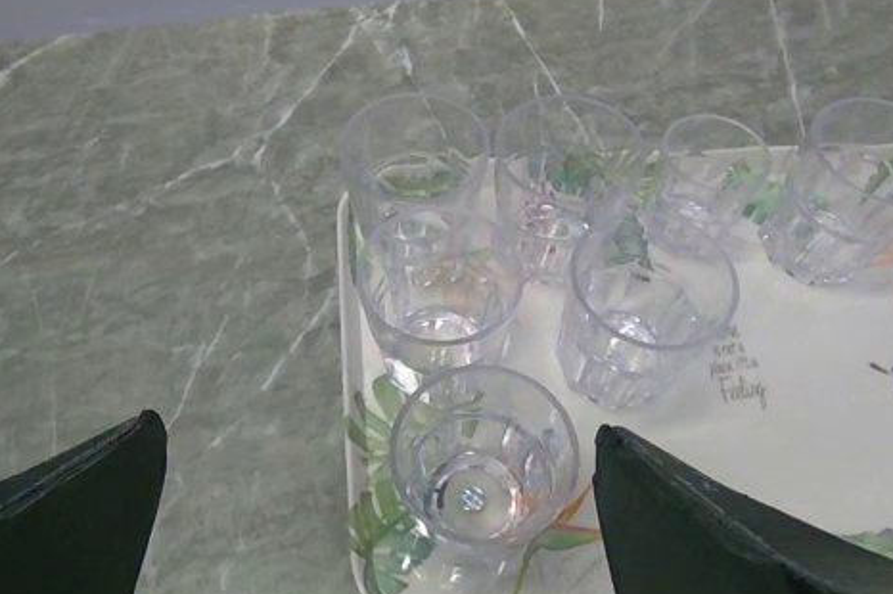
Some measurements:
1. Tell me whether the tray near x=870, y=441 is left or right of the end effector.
right
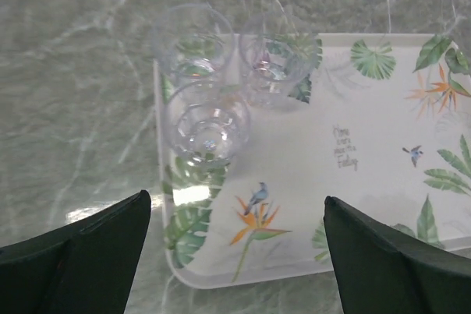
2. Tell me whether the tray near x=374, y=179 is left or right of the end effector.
right
